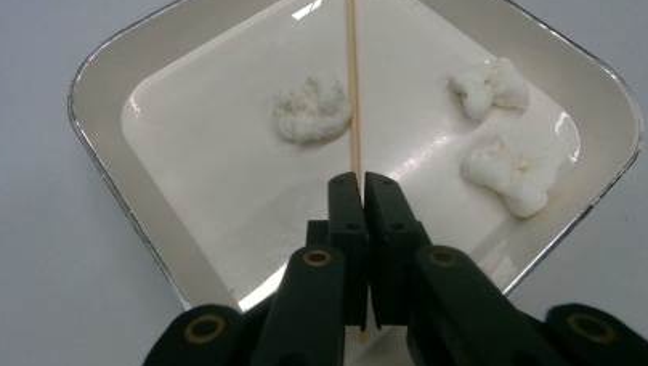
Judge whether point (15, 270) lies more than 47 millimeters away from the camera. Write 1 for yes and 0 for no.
1
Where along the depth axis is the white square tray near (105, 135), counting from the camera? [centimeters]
12.1 centimeters
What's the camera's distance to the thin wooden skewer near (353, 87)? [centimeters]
13.7 centimeters
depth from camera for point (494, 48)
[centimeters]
14.0 centimeters
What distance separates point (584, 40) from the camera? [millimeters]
147 millimeters
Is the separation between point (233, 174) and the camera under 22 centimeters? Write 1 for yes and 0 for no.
1
